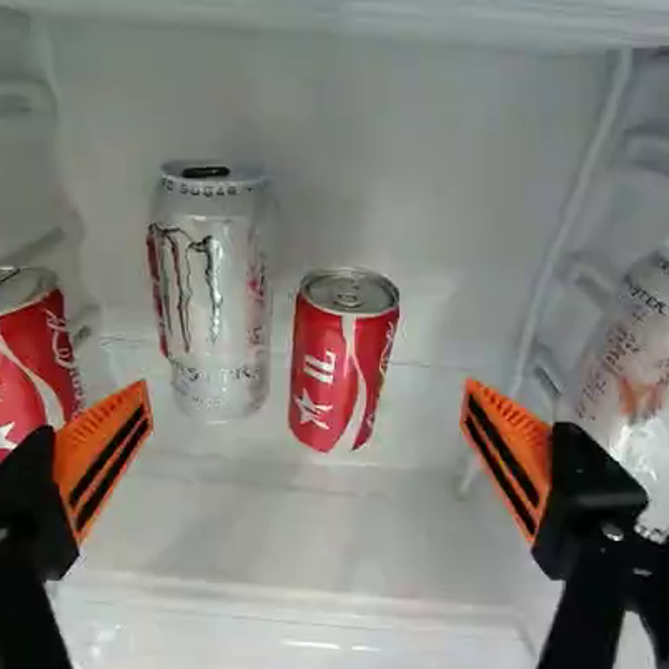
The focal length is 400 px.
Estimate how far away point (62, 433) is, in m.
0.13
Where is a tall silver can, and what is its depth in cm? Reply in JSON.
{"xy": [212, 288], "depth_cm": 20.5}
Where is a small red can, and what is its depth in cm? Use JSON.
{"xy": [343, 358], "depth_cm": 20.6}
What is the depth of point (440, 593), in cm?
32.9
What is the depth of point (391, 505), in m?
0.39
